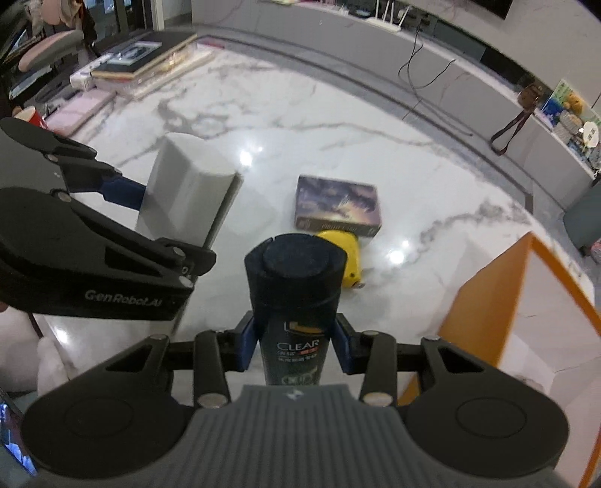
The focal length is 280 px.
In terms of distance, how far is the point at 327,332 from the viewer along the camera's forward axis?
4.72 inches

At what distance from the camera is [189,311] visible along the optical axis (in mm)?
239

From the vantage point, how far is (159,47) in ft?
1.352

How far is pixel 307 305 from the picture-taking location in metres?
0.104

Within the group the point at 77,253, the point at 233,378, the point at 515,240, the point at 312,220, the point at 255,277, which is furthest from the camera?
the point at 515,240

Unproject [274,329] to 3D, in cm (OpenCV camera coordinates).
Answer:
(-0.8, 3.1, 11.2)

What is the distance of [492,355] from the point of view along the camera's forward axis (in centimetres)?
13.4

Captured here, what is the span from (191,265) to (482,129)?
165.6 cm

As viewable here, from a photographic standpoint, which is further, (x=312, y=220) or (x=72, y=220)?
(x=312, y=220)

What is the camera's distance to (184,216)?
0.141m

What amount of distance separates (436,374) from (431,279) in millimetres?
246

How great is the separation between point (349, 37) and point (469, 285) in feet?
5.411

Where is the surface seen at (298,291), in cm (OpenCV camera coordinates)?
(0.1, 1.4, 10.1)

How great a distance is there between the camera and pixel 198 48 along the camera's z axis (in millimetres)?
502

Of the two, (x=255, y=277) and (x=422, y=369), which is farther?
(x=255, y=277)

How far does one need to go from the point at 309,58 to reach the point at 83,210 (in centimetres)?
175.5

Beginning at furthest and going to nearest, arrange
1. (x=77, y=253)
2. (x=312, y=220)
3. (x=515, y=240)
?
(x=515, y=240) > (x=312, y=220) > (x=77, y=253)

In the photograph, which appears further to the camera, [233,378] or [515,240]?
[515,240]

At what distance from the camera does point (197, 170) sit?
12.9 cm

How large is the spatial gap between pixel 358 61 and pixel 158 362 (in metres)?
1.795

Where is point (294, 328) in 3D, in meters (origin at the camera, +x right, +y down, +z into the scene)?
(0.000, 0.030, 0.110)

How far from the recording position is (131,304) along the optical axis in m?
0.083

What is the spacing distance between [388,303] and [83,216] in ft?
0.840
